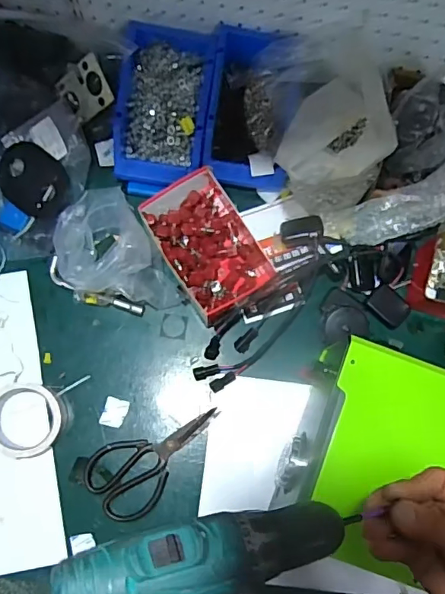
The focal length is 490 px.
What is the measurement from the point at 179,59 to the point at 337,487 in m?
0.58

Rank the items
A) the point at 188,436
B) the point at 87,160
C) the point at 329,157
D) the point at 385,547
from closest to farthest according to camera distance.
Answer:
the point at 385,547 < the point at 329,157 < the point at 188,436 < the point at 87,160

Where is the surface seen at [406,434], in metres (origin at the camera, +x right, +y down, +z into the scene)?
(0.200, 0.151, 0.507)

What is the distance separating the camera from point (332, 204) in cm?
69.0

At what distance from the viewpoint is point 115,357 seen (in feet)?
2.18

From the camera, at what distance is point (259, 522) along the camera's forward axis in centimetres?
28.8

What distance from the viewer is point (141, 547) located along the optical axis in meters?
0.27

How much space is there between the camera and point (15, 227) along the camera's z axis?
69.5 cm

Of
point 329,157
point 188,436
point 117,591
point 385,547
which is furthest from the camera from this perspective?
point 188,436

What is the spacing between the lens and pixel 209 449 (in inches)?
24.88

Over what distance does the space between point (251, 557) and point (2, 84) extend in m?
0.68

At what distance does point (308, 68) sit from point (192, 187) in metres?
0.20

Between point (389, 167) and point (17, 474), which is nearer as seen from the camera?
point (17, 474)

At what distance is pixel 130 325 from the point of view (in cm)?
67.4

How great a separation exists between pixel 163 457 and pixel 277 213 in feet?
1.23

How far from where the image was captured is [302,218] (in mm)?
719

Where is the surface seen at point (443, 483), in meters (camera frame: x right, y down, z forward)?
(0.164, 0.138, 0.339)

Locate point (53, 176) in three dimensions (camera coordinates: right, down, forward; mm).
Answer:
(-226, -153, 689)

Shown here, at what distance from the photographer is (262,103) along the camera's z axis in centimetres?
70.2

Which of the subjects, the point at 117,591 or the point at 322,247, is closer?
the point at 117,591

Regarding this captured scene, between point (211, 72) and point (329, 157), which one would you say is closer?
point (329, 157)

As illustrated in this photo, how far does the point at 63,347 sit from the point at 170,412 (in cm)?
17.1

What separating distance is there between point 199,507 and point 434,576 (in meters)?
0.35
